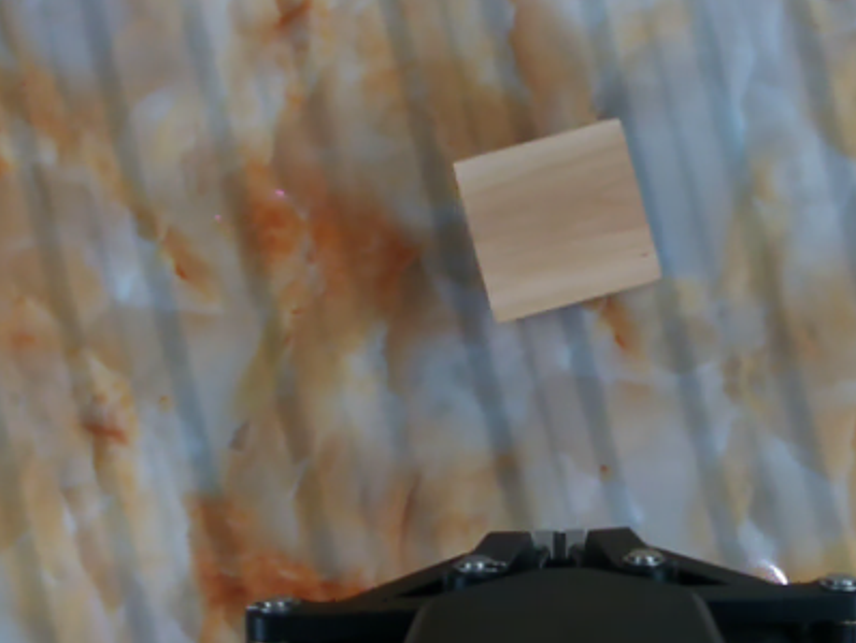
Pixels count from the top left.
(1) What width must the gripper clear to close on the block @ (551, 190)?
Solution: 6 centimeters
